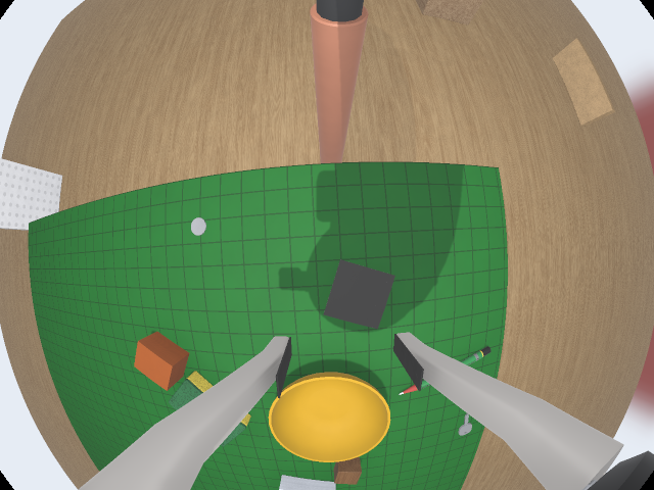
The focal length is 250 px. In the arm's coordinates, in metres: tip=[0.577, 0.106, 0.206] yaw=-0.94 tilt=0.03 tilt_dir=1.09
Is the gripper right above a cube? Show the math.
Cube: pixel (347, 472)
Spot straight below the gripper: (334, 295)
Gap right in the picture ≈ 0.019 m
Gap up in the picture ≈ -0.258 m
Picture right, in the arm's axes = (cos(yaw), sin(yaw)) = (cos(-0.94), sin(-0.94)) = (0.590, -0.808)
Picture up, in the arm's axes = (-sin(yaw), cos(yaw)) = (0.808, 0.590)
Move = gap right × picture right + gap up × picture up = 0.019 × (0.590, -0.808) + (-0.258) × (0.808, 0.590) = (-0.197, -0.168) m
New position = tip + move = (0.577, 0.106) + (-0.197, -0.168) = (0.380, -0.062) m
Distance to move = √((-0.197)² + (-0.168)²) = 0.259 m
Lined up (within 0.02 m)? 0.259 ≥ 0.02, so no
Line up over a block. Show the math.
Block: pixel (160, 359)
Spot straight below the gripper: (334, 295)
Gap right in the picture ≈ -0.208 m
Gap up in the picture ≈ -0.081 m
Picture right, in the arm's axes = (cos(yaw), sin(yaw)) = (cos(-0.94), sin(-0.94)) = (0.590, -0.808)
Picture up, in the arm's axes = (-sin(yaw), cos(yaw)) = (0.808, 0.590)
Move = gap right × picture right + gap up × picture up = -0.208 × (0.590, -0.808) + (-0.081) × (0.808, 0.590) = (-0.188, 0.120) m
New position = tip + move = (0.577, 0.106) + (-0.188, 0.120) = (0.389, 0.226) m
Distance to move = √((-0.188)² + 0.120²) = 0.223 m
Lined up before the move (within 0.02 m)? 0.223 ≥ 0.02, so no
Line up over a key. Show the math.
Key: pixel (465, 427)
Spot straight below the gripper: (334, 295)
Gap right in the picture ≈ 0.205 m
Gap up in the picture ≈ -0.229 m
Picture right, in the arm's axes = (cos(yaw), sin(yaw)) = (cos(-0.94), sin(-0.94)) = (0.590, -0.808)
Picture up, in the arm's axes = (-sin(yaw), cos(yaw)) = (0.808, 0.590)
Move = gap right × picture right + gap up × picture up = 0.205 × (0.590, -0.808) + (-0.229) × (0.808, 0.590) = (-0.064, -0.301) m
New position = tip + move = (0.577, 0.106) + (-0.064, -0.301) = (0.513, -0.195) m
Distance to move = √((-0.064)² + (-0.301)²) = 0.308 m
Lined up before the move (within 0.02 m)? 0.308 ≥ 0.02, so no
